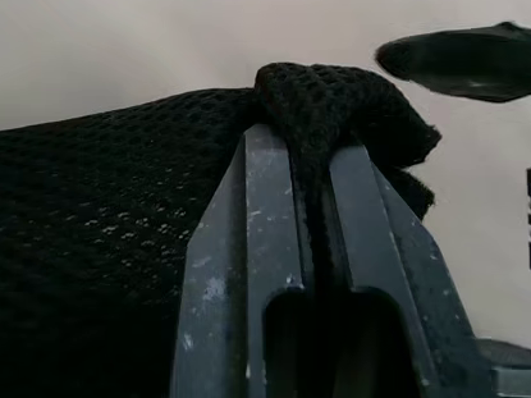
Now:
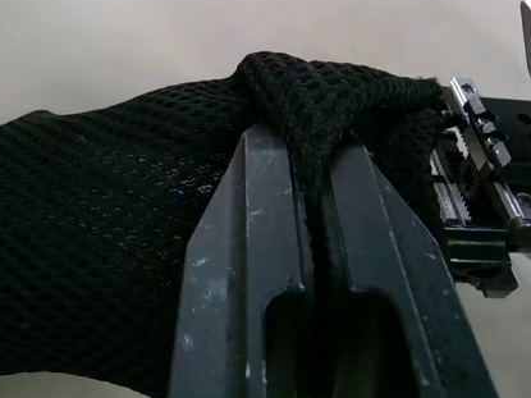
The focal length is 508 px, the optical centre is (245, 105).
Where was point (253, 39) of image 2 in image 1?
[258, 53]
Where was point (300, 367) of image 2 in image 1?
on the gripper
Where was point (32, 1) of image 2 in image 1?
out of view
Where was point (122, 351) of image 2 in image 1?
on the gripper
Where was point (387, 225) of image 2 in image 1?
on the gripper
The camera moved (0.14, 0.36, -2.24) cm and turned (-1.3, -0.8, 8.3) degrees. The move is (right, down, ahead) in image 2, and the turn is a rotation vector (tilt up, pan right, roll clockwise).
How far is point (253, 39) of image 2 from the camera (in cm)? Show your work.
Match in image 1: (258, 53)
Lens distortion: small
Without the rotation = (258, 53) rotated by (1.3, 0.8, -8.3) degrees = (257, 39)
Parallax in x = 257 - 253 = 4 px, too small to triangulate
Estimated depth ≈ 28.0 cm
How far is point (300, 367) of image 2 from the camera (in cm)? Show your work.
Match in image 1: it moves with the camera, so can't triangulate
Estimated depth ≈ 5.8 cm
